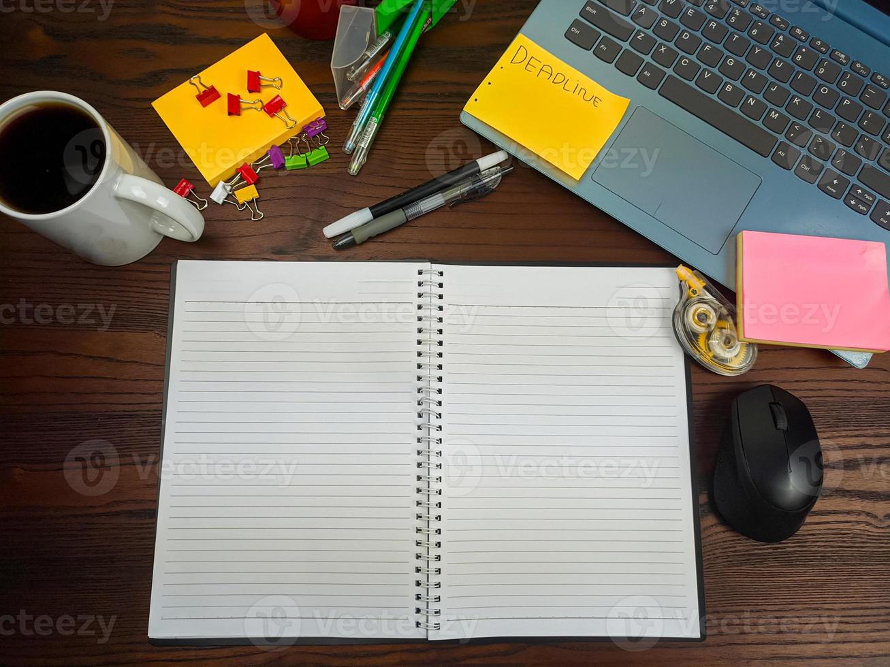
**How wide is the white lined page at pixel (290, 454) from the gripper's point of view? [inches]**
about 6.8 inches

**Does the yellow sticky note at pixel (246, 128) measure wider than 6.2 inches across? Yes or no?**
no

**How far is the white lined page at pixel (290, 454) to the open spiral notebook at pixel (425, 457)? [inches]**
about 3.6 inches

